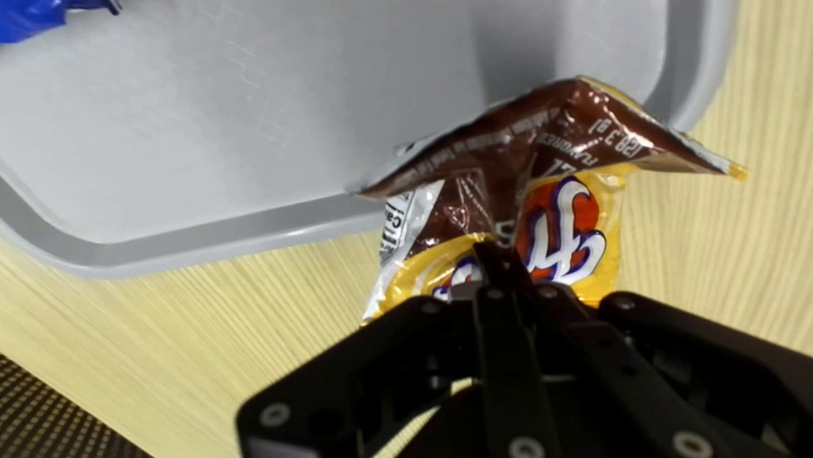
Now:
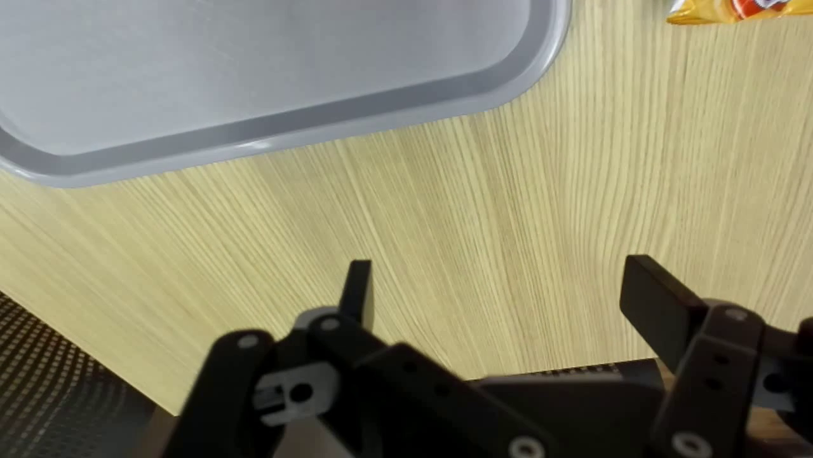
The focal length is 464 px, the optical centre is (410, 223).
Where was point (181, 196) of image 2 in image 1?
[232, 281]
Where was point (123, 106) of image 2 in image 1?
[172, 191]
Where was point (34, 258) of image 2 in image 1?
[73, 346]
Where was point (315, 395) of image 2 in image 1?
on the gripper
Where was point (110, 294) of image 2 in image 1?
[153, 381]
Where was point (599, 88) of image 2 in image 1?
[735, 153]
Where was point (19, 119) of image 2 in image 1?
[60, 208]
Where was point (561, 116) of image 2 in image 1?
[684, 186]
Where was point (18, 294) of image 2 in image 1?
[56, 381]
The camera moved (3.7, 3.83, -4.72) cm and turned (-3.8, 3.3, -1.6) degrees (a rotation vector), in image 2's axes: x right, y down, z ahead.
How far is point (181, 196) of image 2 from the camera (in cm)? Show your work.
Match in image 1: (232, 281)
Lens distortion: small
Corrected for the turn = (232, 281) rotated by (3.8, -3.3, 1.6) degrees = (201, 246)
Shift in y = 246 - 196 = 50 px
Pixels from centre = 246 - 223 = 23 px
Depth = (focal length × move down - pixels from centre × move ahead) / shift = (464 × 3.83 - 23 × (-4.72)) / 50 = (1777.12 - (-108.56)) / 50 = 1885.68 / 50 = 37.7 cm
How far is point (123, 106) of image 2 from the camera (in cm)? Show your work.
Match in image 1: (172, 191)
Lens distortion: small
Corrected for the turn = (172, 191) rotated by (3.8, -3.3, 1.6) degrees = (137, 151)
Shift in y = 151 - 106 = 45 px
Pixels from centre = 151 - 223 = -72 px
Depth = (focal length × move down - pixels from centre × move ahead) / shift = (464 × 3.83 - (-72) × (-4.72)) / 45 = (1777.12 - 339.84) / 45 = 1437.28 / 45 = 31.9 cm
